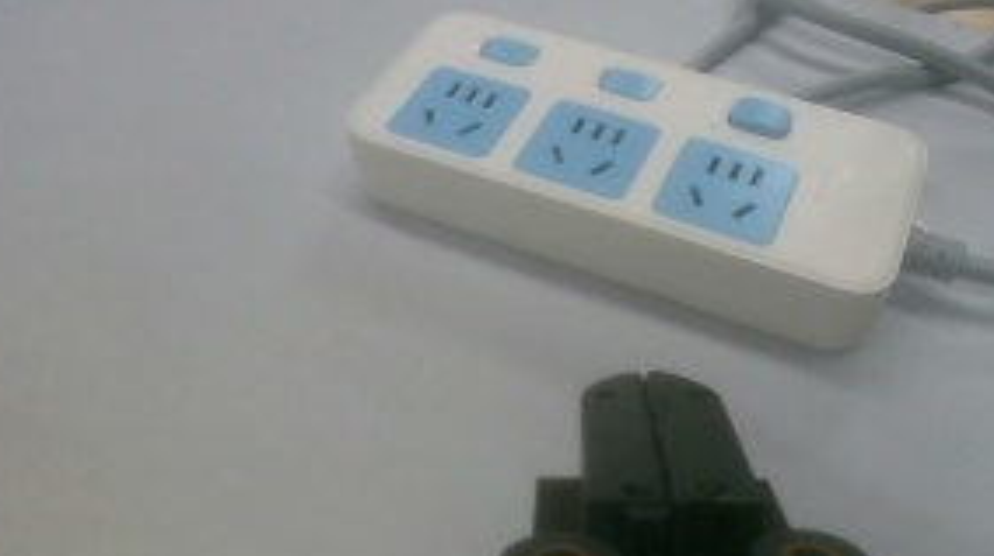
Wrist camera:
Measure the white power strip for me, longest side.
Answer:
16.5 centimetres.
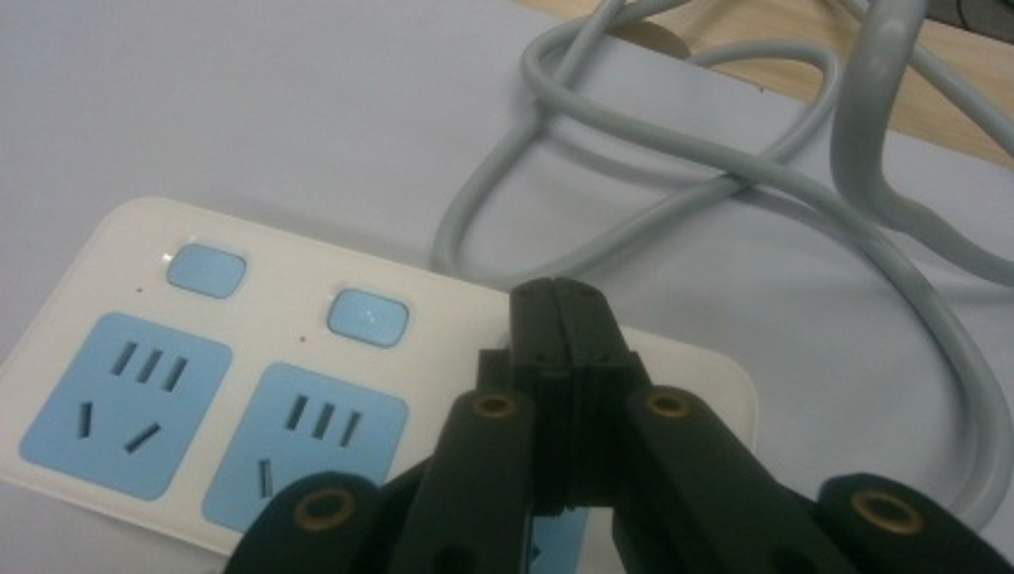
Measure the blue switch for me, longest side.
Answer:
1.8 centimetres.
